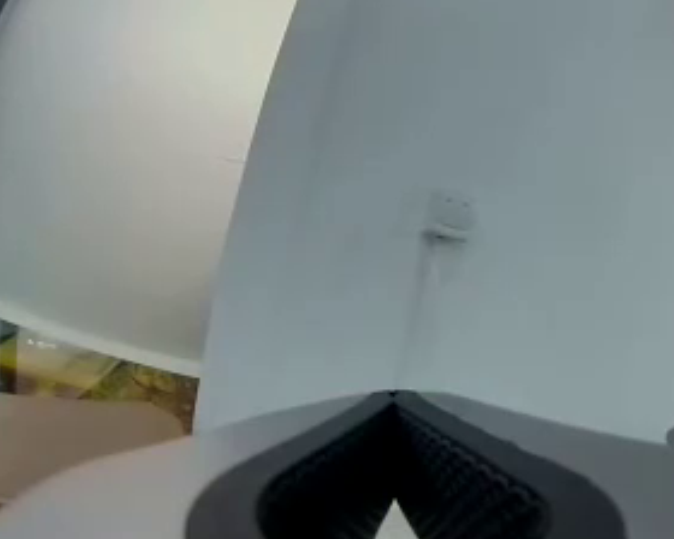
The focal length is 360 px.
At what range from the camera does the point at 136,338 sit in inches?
36.38

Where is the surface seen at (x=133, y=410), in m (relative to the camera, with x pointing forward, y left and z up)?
(0.560, 0.332, -0.232)

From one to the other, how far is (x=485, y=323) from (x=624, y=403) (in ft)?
1.836

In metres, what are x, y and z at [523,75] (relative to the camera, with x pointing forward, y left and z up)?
(0.638, -0.391, 0.412)

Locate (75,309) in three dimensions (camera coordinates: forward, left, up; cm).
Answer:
(89.7, 69.6, -11.9)

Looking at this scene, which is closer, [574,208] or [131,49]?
[574,208]

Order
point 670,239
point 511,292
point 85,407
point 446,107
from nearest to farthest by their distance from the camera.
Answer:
1. point 85,407
2. point 446,107
3. point 511,292
4. point 670,239

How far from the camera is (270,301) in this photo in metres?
0.595

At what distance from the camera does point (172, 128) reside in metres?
0.873

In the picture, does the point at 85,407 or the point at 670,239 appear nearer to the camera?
the point at 85,407

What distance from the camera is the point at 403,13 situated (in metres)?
0.583

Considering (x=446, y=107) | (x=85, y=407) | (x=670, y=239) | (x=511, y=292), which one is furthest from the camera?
(x=670, y=239)

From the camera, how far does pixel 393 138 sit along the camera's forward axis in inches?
24.02

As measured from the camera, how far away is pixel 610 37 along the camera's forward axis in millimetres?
669

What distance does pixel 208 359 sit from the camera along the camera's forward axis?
23.17 inches

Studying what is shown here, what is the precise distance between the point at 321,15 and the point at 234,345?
58.1 centimetres

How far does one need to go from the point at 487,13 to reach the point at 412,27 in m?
0.192

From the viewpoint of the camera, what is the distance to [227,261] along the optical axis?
57.4 cm

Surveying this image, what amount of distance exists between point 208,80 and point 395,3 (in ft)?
1.770

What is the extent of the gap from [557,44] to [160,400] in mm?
1347

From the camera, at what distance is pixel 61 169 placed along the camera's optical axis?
0.847 m

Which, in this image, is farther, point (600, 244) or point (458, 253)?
point (600, 244)

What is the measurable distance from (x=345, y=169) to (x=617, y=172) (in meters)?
0.684
